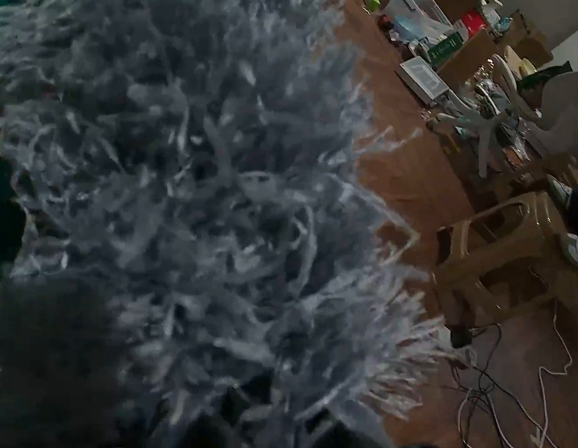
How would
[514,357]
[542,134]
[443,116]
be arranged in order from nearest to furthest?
1. [514,357]
2. [542,134]
3. [443,116]

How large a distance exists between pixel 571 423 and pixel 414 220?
4.089 feet

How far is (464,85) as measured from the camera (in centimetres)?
259.3

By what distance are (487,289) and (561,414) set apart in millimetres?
784

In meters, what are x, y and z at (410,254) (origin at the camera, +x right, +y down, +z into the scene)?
(0.453, 0.110, 1.586)

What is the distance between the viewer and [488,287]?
1.621 m

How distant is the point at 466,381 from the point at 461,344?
139 millimetres

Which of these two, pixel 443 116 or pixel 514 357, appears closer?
pixel 514 357

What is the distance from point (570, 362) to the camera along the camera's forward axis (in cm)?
205.0

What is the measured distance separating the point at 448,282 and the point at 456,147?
1.021 metres

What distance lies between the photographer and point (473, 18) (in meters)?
2.981

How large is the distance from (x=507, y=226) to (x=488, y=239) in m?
0.087

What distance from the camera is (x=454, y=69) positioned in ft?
8.093

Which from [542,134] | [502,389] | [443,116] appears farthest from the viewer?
[443,116]

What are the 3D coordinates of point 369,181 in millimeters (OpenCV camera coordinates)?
(312, -167, 1656)

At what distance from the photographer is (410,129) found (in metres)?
2.094

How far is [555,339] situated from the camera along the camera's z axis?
80.74 inches

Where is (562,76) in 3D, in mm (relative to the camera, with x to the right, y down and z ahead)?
(1258, -687, 1875)

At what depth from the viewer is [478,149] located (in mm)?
2306

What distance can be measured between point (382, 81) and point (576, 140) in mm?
984

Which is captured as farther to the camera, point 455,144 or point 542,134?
point 455,144

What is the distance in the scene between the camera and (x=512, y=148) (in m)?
2.721
